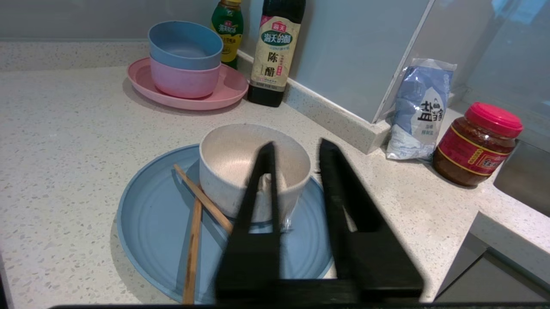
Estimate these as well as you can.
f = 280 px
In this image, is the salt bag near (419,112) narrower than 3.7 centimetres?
No.

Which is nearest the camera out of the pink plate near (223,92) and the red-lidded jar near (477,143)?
The red-lidded jar.

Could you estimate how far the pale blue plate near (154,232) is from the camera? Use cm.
24.3 centimetres.

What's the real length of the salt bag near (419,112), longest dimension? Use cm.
16.1 centimetres.

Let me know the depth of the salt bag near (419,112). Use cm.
42.6 centimetres.

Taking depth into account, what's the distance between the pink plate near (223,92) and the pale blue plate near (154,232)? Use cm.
32.5 centimetres.

